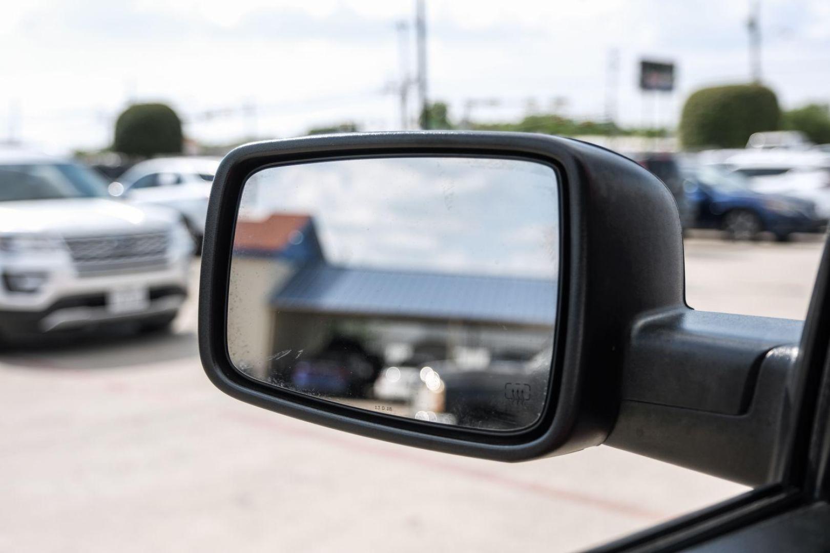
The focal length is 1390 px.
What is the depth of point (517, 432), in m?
0.772
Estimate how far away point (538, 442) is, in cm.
75.1
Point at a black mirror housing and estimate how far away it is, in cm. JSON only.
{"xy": [591, 284], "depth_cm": 72.7}
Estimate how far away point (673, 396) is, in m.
0.766
